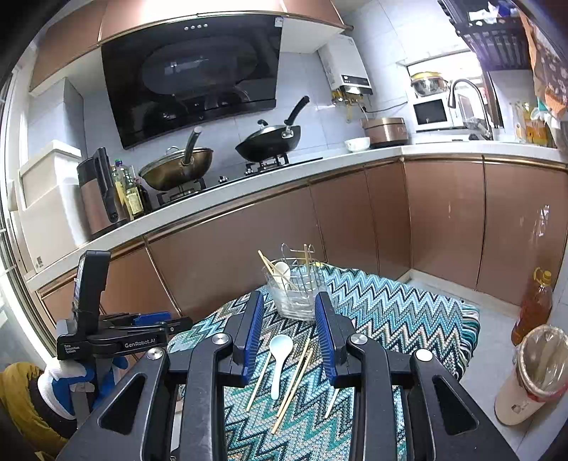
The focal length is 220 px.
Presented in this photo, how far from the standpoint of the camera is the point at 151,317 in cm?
24.6

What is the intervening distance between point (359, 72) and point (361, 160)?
3.511ft

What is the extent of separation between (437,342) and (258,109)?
1320mm

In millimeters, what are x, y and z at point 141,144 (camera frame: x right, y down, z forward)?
(-789, -516, 884)

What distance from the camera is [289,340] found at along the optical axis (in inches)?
16.81

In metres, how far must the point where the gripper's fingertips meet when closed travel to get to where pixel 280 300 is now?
0.40

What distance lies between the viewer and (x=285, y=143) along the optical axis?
0.87m

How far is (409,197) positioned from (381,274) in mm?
441

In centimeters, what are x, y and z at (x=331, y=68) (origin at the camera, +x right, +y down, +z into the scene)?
(30.6, -125.0, 119.2)

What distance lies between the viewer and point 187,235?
1.937 ft

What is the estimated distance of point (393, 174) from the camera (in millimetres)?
955

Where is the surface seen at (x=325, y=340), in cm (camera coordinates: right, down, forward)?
(1.6, 4.3, 8.6)

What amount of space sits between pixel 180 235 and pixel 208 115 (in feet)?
2.52

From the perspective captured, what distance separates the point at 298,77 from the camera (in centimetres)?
120.8

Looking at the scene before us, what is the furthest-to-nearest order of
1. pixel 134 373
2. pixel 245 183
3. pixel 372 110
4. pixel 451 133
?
pixel 372 110 > pixel 451 133 > pixel 245 183 > pixel 134 373

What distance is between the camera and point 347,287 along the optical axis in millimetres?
588

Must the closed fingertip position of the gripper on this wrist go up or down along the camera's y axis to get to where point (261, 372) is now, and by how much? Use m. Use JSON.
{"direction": "down", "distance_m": 0.226}

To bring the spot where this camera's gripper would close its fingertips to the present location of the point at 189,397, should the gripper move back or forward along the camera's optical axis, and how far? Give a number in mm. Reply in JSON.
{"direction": "back", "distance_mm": 80}

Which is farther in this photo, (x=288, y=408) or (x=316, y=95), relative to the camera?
(x=316, y=95)

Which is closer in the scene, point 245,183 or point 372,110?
point 245,183

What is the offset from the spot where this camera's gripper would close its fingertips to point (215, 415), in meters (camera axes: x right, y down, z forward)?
(-0.022, 0.014, -0.084)

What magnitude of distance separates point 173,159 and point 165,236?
0.983 feet

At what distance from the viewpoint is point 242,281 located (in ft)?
2.30

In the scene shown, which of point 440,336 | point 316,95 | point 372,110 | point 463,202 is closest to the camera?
point 440,336

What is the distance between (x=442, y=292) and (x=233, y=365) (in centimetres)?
133.2

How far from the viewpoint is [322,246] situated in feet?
2.71
